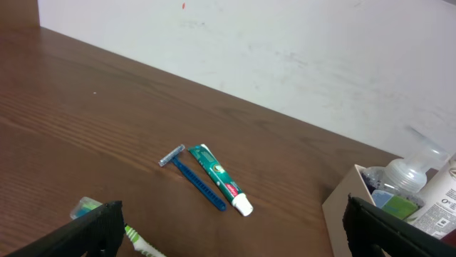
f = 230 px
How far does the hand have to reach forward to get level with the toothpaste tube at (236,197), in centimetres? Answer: 16.4cm
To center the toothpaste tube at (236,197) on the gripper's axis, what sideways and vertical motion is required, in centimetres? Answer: 0.9cm to the right; 14.3cm down
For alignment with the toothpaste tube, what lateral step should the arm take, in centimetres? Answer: 0.9cm to the right
